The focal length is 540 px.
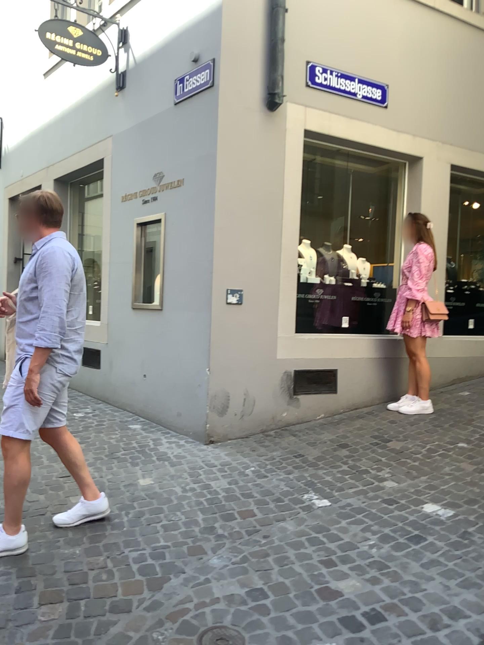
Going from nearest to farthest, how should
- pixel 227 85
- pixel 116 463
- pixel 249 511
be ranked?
1. pixel 249 511
2. pixel 116 463
3. pixel 227 85

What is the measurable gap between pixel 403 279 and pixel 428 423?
4.00ft

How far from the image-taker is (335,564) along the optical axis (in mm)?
2408

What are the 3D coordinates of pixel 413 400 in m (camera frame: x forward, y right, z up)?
(4.70, 1.49, -0.70)

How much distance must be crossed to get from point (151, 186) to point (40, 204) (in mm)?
2382

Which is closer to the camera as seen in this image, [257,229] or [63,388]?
[63,388]

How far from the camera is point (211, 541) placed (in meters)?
2.65

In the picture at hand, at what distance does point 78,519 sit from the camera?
277 centimetres

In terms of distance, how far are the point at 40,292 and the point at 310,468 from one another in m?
2.12

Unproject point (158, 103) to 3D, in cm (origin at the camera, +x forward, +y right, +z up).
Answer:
(486, -76, 197)

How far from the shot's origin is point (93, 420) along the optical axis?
15.6 ft

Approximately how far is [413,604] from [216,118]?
3405 millimetres

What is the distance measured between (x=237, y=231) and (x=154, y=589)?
2680 millimetres

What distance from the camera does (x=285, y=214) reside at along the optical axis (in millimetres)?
4387

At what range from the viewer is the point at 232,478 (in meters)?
3.45

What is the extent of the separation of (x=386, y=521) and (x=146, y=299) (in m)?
3.01

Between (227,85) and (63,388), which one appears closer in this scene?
(63,388)

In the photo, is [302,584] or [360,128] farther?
[360,128]

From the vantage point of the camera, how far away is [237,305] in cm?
422

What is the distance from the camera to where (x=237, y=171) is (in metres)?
4.16

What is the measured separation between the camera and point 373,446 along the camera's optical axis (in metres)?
3.96

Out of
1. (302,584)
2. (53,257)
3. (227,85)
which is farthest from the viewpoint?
(227,85)

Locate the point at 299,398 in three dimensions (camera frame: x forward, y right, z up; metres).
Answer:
(4.55, 0.48, -0.66)
